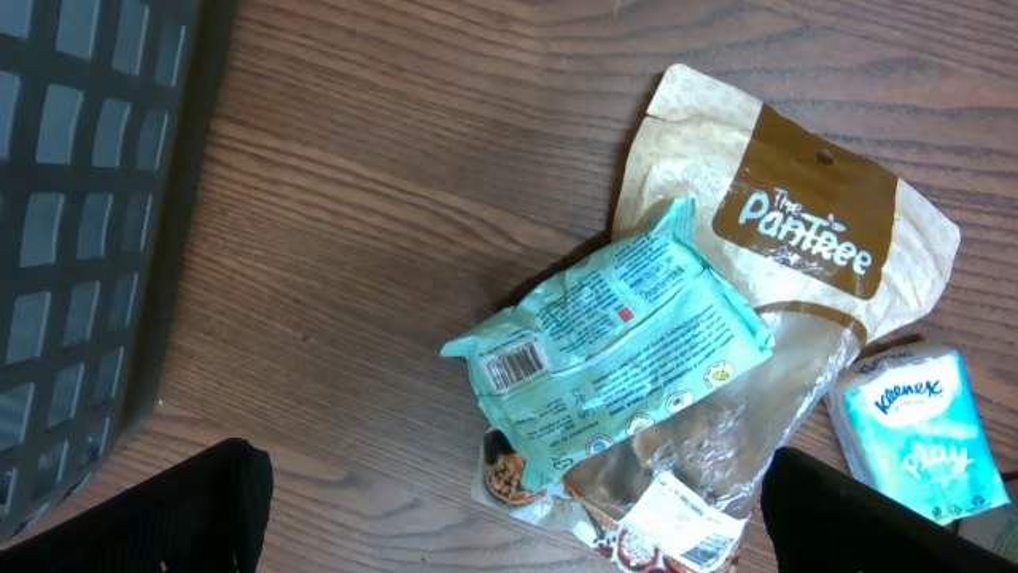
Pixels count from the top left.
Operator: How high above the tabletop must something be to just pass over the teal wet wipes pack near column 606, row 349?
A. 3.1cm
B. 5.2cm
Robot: B
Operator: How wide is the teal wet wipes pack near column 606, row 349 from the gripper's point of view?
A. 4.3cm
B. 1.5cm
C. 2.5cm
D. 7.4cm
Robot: D
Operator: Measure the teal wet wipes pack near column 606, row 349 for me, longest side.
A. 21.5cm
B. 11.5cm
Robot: B
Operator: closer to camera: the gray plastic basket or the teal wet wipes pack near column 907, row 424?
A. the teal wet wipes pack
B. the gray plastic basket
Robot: B
